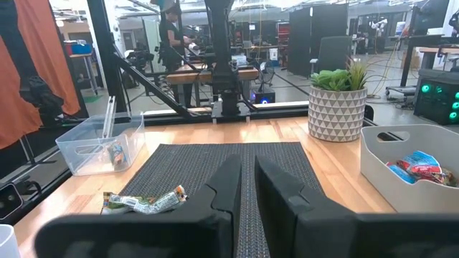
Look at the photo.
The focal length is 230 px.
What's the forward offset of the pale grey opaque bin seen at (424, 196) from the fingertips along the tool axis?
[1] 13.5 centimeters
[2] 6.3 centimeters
[1]
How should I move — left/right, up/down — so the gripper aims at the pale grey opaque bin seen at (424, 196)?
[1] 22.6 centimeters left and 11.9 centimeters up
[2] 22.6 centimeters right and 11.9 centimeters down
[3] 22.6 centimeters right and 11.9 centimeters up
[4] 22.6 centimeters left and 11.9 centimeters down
[2]
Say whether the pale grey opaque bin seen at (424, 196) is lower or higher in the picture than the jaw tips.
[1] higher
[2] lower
[2]
